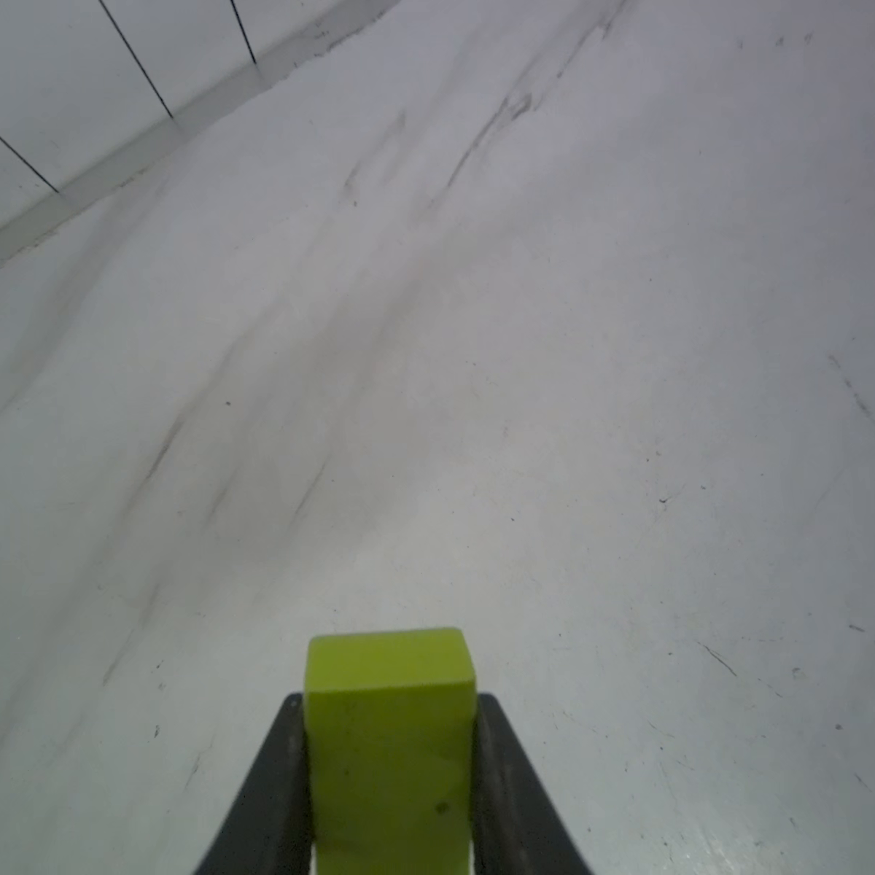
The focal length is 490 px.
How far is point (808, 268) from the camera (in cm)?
20.7
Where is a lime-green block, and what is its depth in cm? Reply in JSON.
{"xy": [391, 685], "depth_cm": 7.9}
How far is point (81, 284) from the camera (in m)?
0.238
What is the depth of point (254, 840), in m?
0.062
